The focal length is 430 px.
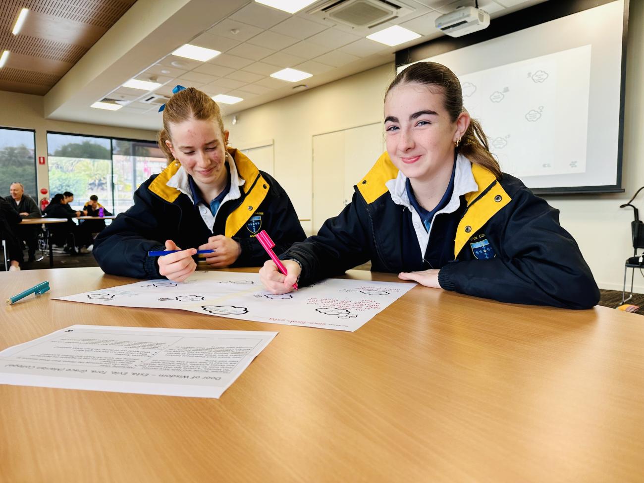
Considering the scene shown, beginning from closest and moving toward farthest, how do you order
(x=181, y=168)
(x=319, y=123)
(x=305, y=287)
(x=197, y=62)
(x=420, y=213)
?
(x=305, y=287), (x=420, y=213), (x=181, y=168), (x=197, y=62), (x=319, y=123)

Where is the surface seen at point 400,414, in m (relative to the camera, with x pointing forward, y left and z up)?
(0.38, -0.07, -0.16)

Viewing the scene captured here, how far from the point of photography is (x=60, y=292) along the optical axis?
979mm

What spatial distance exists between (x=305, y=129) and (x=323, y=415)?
23.3ft

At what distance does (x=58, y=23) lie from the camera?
17.0 ft

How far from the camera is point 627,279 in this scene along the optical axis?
3.73 metres

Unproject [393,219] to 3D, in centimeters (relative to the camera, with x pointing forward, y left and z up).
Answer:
(121, -20, 6)

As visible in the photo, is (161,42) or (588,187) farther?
(161,42)

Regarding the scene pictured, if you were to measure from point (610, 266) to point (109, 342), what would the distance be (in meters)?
4.33

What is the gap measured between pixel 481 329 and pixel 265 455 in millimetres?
436

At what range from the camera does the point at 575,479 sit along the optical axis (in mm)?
292

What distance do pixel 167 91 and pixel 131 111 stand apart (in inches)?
68.0

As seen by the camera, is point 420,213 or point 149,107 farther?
point 149,107

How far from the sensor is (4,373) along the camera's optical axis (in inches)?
18.8

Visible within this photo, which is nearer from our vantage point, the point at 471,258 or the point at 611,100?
the point at 471,258

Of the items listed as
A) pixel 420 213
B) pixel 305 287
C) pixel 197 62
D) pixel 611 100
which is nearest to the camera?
pixel 305 287

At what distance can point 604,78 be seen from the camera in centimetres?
354

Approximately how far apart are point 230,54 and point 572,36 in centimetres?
372

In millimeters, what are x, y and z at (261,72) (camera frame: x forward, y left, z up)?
(6012, 855, 2386)

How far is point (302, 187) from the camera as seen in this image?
7328 millimetres

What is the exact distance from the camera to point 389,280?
1097 millimetres

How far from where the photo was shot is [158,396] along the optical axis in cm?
42

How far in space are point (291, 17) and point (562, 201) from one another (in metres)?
3.18
